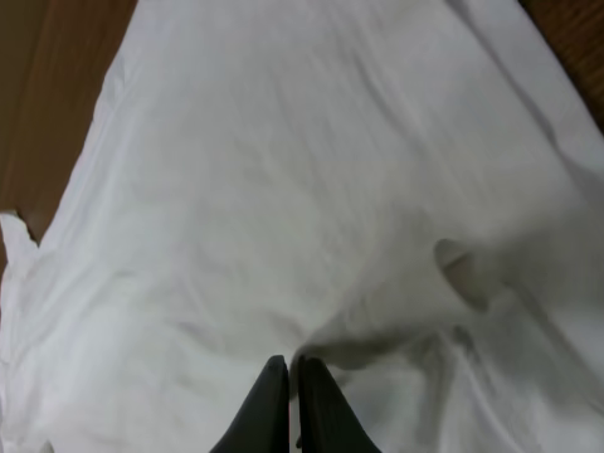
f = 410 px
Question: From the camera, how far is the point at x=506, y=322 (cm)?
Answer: The depth is 10.3cm.

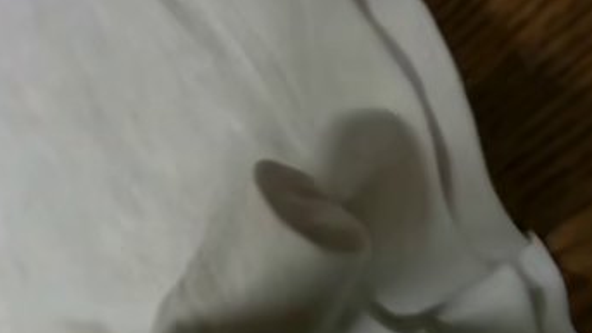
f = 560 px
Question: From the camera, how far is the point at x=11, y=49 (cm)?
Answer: The depth is 14.7cm.

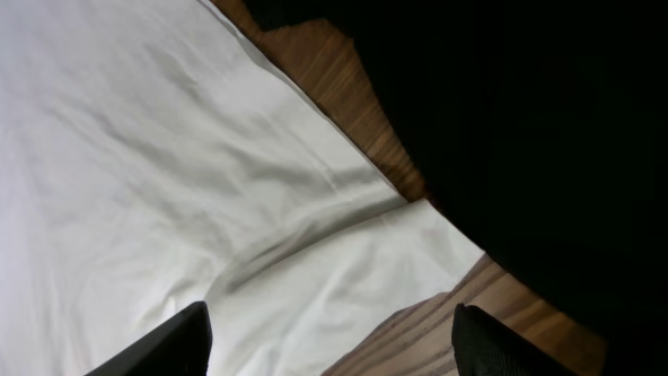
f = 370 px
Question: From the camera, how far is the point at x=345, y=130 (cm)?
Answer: The depth is 21.0cm.

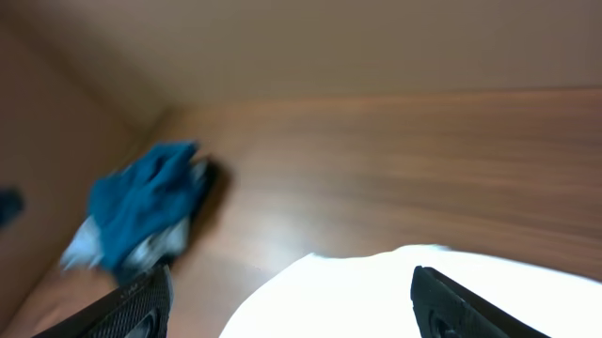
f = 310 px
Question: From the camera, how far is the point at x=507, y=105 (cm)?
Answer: The depth is 47.1cm.

